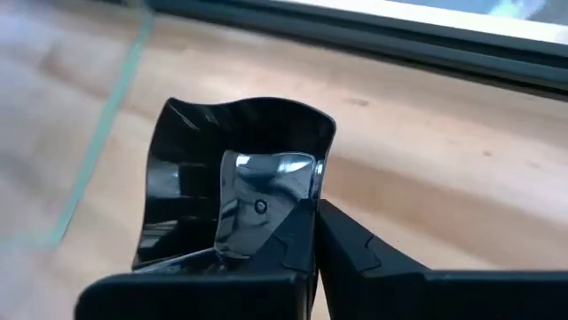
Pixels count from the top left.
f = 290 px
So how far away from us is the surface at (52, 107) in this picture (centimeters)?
29.2 centimeters

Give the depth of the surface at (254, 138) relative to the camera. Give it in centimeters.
12.6 centimeters

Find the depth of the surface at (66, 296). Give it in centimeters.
24.3 centimeters

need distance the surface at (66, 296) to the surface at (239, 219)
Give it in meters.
0.229 meters

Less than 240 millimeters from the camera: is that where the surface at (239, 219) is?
yes

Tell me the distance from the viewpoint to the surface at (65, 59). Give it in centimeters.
29.9 centimeters

